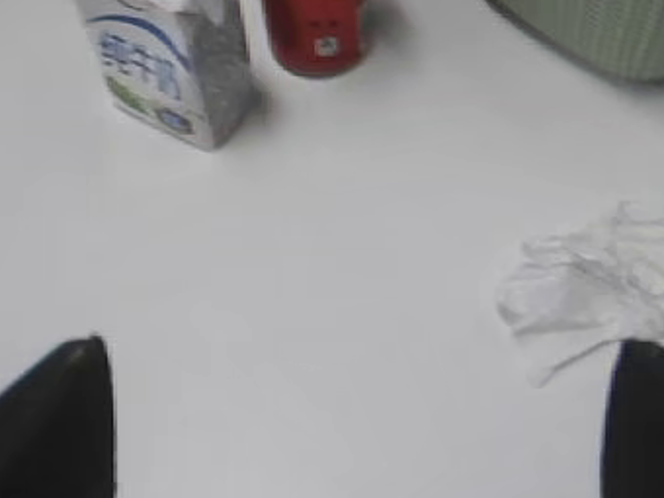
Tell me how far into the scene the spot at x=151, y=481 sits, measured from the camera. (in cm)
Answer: 37.7cm
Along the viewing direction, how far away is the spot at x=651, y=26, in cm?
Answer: 40.1cm
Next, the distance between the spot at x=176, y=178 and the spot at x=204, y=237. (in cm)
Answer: 3.4cm
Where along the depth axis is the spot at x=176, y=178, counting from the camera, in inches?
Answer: 17.4in
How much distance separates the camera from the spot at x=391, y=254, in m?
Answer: 0.418m
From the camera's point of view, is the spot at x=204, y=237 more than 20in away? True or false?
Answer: false
